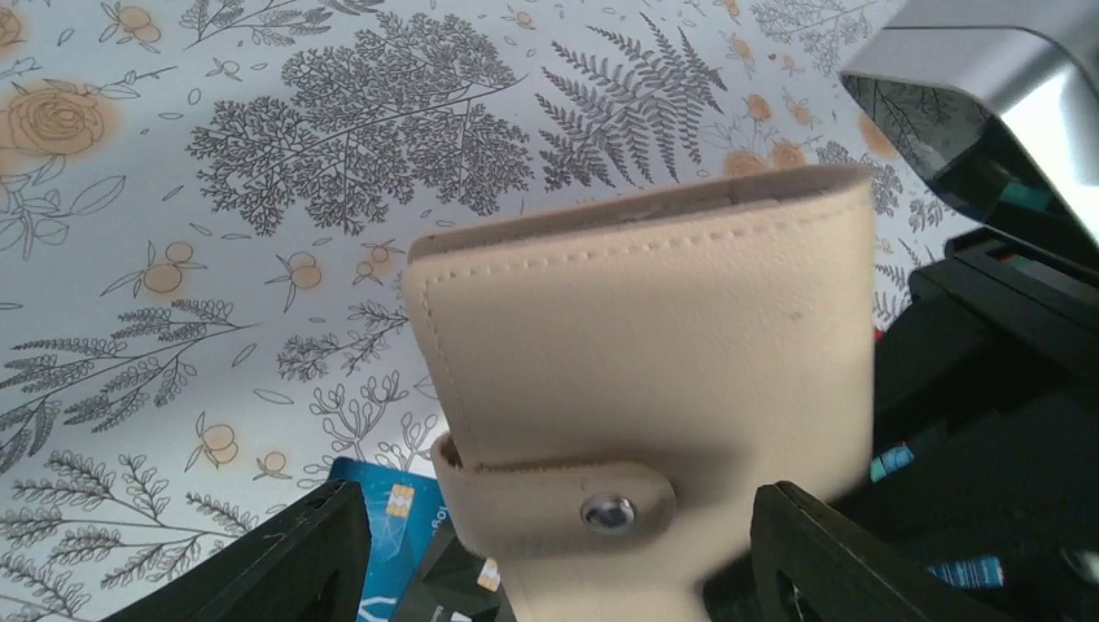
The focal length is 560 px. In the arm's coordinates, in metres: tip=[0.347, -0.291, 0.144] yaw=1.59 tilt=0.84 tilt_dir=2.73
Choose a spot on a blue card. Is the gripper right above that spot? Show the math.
Blue card: at (406, 511)
Spot straight below the gripper: (533, 509)
Offset right in the image ≈ -0.003 m
Offset up in the image ≈ -0.004 m
Image right, in the arm's axes = (cos(yaw), sin(yaw)) = (cos(1.59), sin(1.59)) = (-0.019, 1.000)
Image up, in the arm's axes = (-sin(yaw), cos(yaw)) = (-1.000, -0.019)
Move = offset right · image right + offset up · image up = -0.003 · (-0.019, 1.000) + (-0.004) · (-1.000, -0.019) = (0.004, -0.003) m
Goal = tip + move = (0.347, -0.291) + (0.004, -0.003) = (0.351, -0.294) m
Distance to move = √(0.004² + (-0.003)²) = 0.005 m
Lined up (within 0.02 m)? 0.005 < 0.02, so yes
